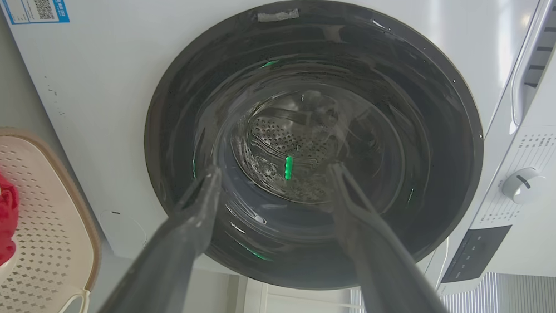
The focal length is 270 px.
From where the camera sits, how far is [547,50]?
1.109 ft

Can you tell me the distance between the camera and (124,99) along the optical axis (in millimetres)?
431

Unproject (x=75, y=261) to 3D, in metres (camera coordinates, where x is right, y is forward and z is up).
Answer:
(-0.335, 0.443, -0.174)

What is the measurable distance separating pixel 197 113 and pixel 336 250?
1.092ft

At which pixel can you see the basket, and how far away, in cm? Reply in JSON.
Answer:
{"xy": [35, 275], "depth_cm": 43.8}

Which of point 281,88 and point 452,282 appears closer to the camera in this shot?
point 281,88

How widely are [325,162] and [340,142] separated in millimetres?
48

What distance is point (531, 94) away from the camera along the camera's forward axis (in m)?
0.366

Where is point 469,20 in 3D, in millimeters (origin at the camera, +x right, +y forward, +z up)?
(231, 321, 165)

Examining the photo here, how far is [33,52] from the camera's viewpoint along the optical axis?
1.387 feet

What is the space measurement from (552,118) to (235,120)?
1.542 ft

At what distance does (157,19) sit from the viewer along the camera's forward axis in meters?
0.362

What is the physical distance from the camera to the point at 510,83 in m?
0.360

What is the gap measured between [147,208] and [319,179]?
33.9 centimetres

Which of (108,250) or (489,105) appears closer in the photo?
(489,105)

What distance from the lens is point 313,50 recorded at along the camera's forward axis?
33.8 cm

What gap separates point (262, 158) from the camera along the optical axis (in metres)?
0.493

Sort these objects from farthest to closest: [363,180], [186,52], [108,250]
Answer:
[108,250] > [363,180] > [186,52]
